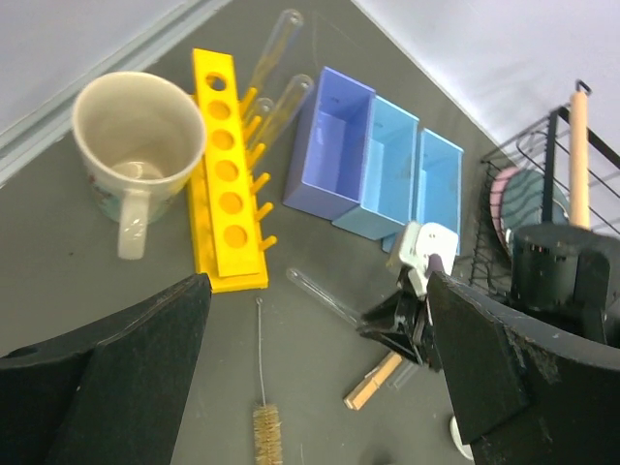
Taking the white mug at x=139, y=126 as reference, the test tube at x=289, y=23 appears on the right side in the photo.
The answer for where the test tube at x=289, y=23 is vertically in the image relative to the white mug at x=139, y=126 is up.
